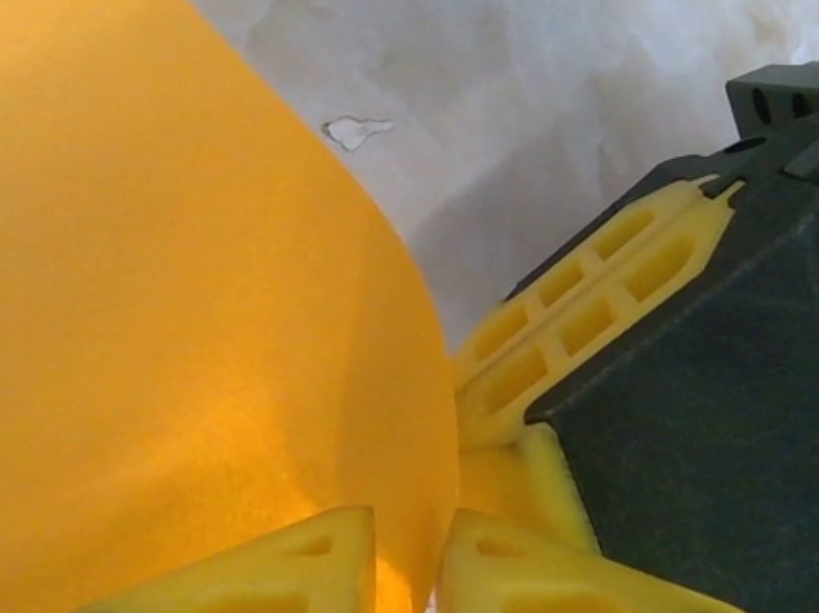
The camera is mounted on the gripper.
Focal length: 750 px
Relative to where the gripper currently aims, the sheet located at (50, 283) lies 5.5 centimeters left and 1.9 centimeters up.
The approach-axis offset between the TCP and the sheet located at (50, 283) is 3.4 centimeters.
